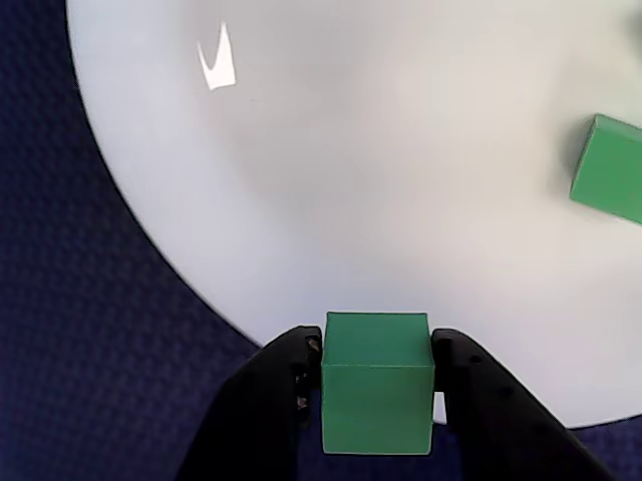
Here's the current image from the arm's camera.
(1) Where along the depth axis is point (610, 128), counting from the camera?
Solution: approximately 0.137 metres
(2) Where along the depth axis is point (621, 119), counting from the camera?
Solution: approximately 0.149 metres
(3) Where along the depth axis is point (602, 159), counting from the camera?
Solution: approximately 0.139 metres
(4) Where along the depth axis is point (611, 180), counting from the camera?
Solution: approximately 0.139 metres
(5) Where along the depth axis is point (618, 125), counting from the camera?
Solution: approximately 0.142 metres
(6) Where along the depth axis is point (606, 192), counting from the camera?
Solution: approximately 0.141 metres
